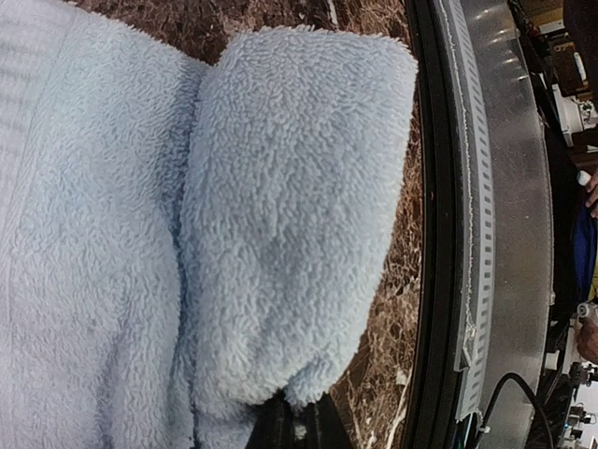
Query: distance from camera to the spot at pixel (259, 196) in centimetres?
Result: ~7.2 cm
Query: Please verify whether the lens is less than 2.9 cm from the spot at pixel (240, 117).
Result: no
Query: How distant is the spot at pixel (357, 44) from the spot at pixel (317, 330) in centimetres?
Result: ~6.9 cm
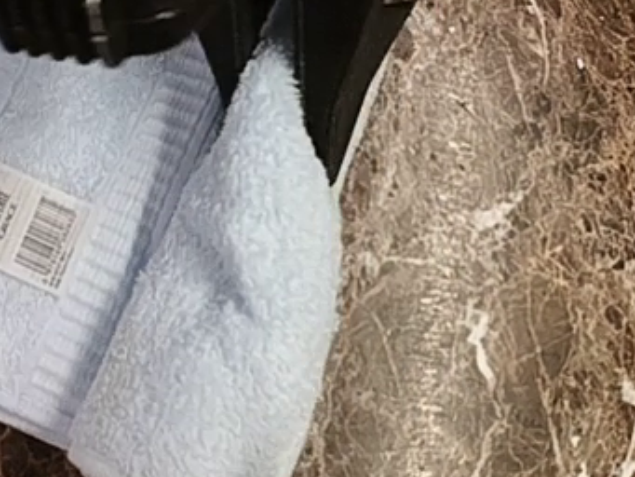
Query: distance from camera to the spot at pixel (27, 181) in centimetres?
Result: ~18.5 cm
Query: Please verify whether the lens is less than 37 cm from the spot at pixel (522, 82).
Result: yes
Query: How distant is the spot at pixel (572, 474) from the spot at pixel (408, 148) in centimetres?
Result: ~13.9 cm
